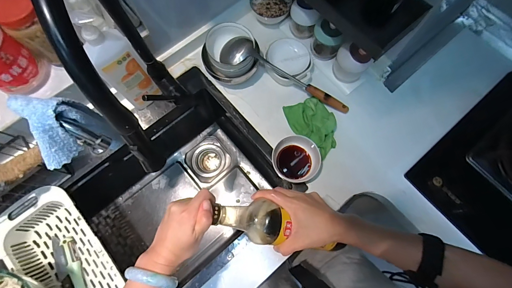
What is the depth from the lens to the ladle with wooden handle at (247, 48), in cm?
63.9
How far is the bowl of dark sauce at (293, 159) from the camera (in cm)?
60.3
